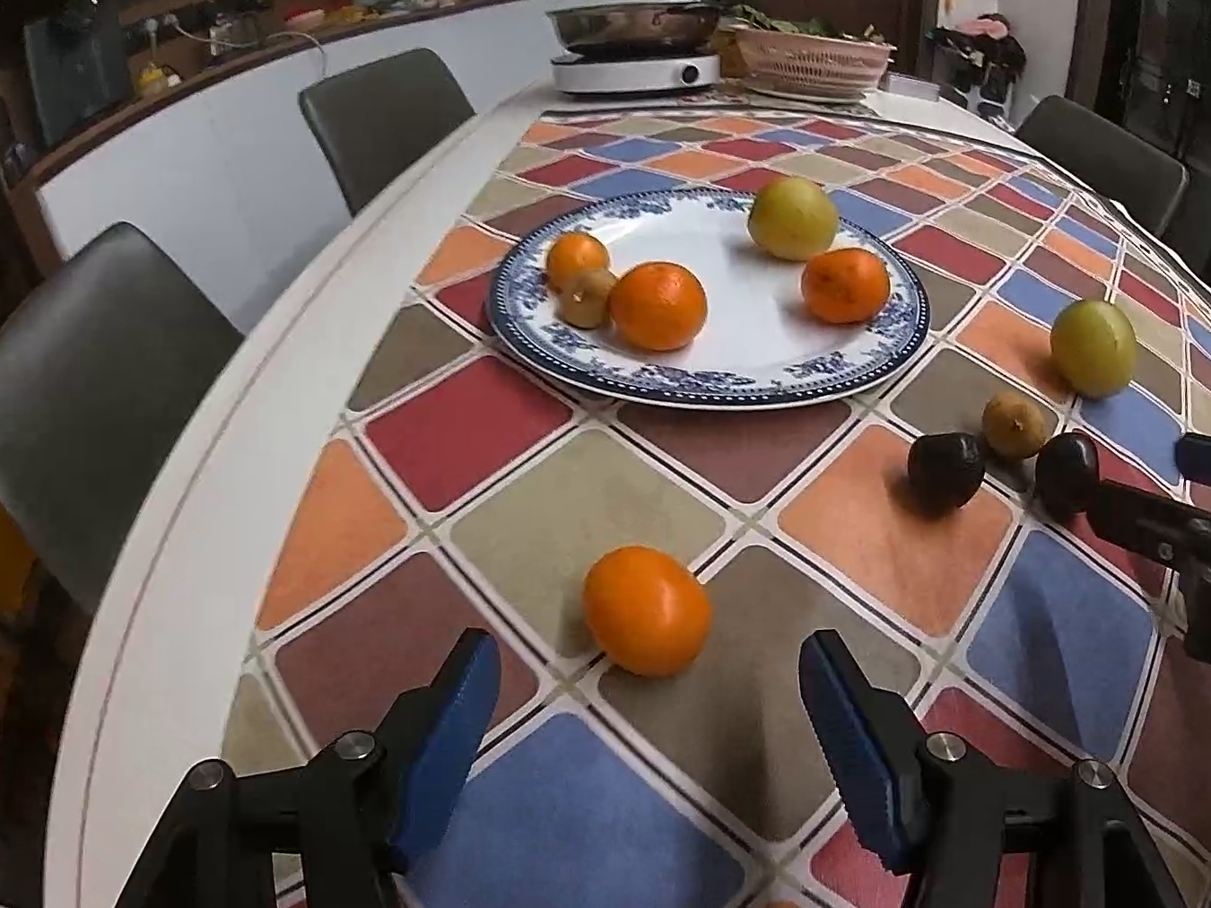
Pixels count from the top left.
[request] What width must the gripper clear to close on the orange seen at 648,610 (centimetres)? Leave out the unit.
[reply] 3.5
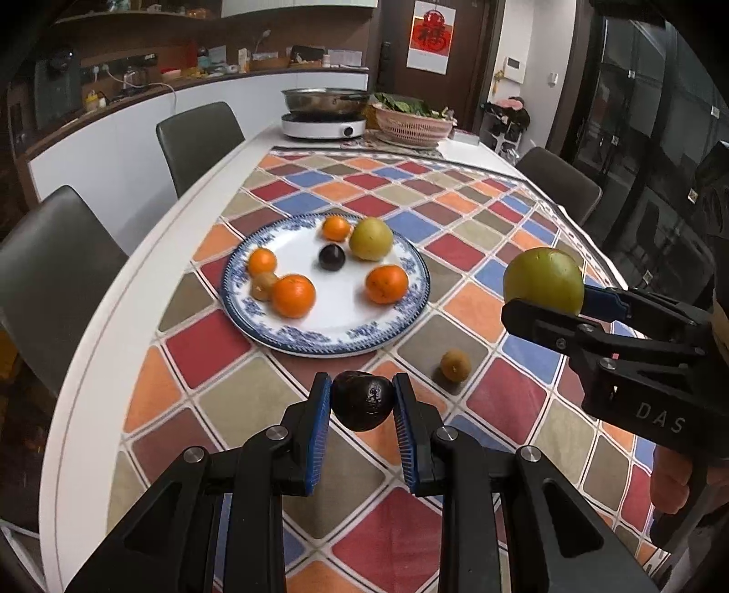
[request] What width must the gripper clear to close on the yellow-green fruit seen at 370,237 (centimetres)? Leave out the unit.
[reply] 4.6
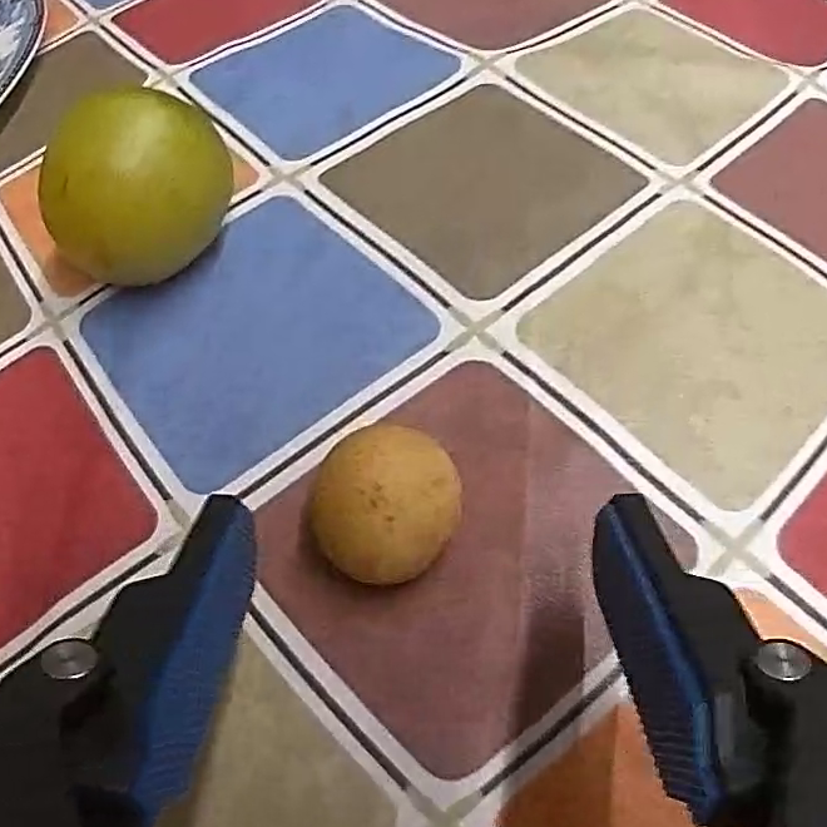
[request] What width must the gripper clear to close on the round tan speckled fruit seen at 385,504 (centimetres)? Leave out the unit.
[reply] 3.0
